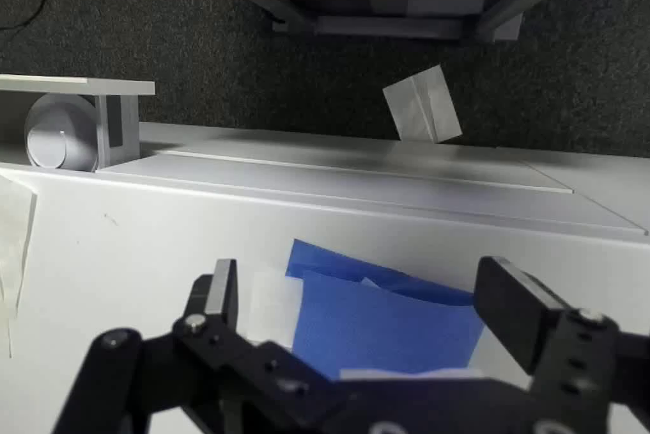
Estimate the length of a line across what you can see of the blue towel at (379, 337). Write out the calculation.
Real span: about 15.7 cm
Opposite edges: (298, 318), (469, 358)
Apparent span = sqrt((469 - 298)^2 + (358 - 318)^2) = 176 px
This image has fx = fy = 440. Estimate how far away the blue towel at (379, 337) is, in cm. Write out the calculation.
Depth = focal length * real span / apparent span = 440 * 15.7 / 176 = 39.2 cm
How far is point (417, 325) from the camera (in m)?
0.382
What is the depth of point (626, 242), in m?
0.360
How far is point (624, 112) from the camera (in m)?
1.081
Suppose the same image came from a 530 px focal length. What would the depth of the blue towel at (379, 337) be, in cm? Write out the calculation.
Depth = focal length * real span / apparent span = 530 * 15.7 / 176 = 47.3 cm
